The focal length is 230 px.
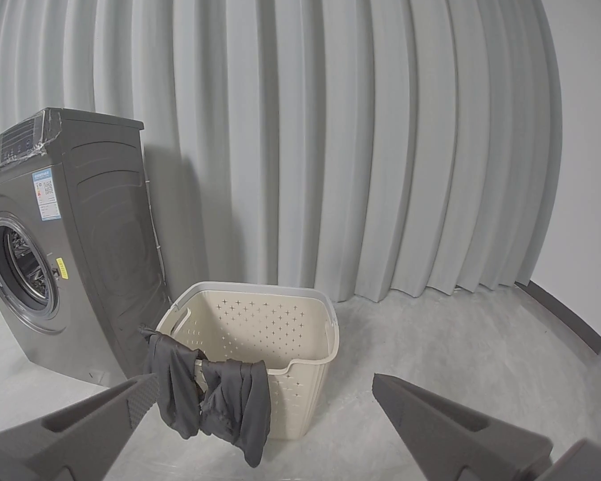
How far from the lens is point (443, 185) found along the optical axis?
39.78 inches

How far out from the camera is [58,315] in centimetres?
41.4

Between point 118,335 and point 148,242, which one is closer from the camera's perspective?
point 118,335

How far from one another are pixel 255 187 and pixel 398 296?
0.965 meters

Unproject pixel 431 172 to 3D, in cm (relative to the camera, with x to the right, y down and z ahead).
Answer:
(61.8, -32.1, 101.8)

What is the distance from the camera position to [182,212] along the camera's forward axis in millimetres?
949

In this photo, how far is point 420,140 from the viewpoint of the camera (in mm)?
998

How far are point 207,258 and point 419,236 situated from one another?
3.373 ft

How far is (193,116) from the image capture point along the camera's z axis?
30.27 inches

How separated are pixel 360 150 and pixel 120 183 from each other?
879mm

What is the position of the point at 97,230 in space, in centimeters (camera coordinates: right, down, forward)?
(-50.5, -3.7, 44.5)

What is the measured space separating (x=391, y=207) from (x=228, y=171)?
732mm

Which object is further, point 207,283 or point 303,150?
point 303,150

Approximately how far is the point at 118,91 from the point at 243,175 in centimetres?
68.3

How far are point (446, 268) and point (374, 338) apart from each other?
63.4 centimetres

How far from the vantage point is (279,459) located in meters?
0.447

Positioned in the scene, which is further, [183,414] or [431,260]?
[431,260]

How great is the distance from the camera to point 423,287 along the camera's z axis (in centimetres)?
121.0

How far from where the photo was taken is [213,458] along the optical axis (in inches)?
16.56

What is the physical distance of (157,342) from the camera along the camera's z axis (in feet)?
1.210

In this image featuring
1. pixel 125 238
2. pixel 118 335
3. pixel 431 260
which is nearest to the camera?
pixel 118 335

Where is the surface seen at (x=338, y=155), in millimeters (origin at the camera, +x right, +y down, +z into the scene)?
(164, -354, 949)

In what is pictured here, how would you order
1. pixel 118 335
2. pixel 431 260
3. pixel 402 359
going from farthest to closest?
1. pixel 431 260
2. pixel 402 359
3. pixel 118 335
